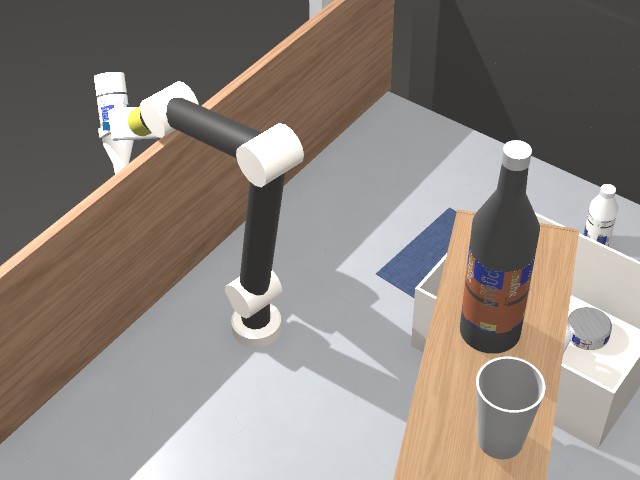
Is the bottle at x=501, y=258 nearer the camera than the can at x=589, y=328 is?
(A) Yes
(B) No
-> A
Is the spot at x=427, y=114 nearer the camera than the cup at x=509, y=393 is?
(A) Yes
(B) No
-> B
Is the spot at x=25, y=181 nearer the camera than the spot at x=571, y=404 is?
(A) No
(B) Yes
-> A
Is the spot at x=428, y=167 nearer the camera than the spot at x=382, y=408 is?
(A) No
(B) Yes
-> A
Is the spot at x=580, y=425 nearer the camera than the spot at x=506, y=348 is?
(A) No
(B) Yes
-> A
